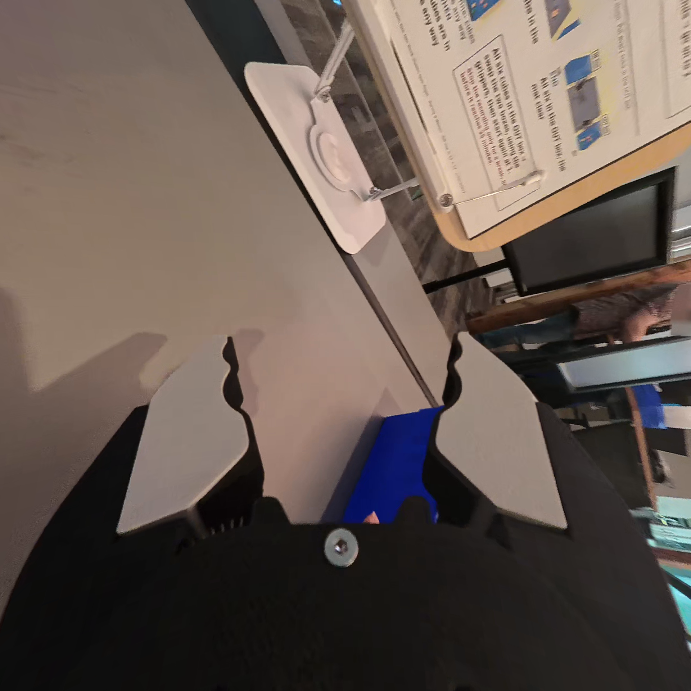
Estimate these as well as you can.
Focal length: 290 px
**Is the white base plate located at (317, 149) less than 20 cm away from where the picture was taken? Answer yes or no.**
No

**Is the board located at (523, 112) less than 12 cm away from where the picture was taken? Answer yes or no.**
No

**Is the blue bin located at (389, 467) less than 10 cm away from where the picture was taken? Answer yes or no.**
No

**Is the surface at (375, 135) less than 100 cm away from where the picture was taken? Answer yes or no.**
No

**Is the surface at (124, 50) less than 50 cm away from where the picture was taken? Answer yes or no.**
Yes

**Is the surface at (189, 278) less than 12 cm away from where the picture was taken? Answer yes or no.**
No

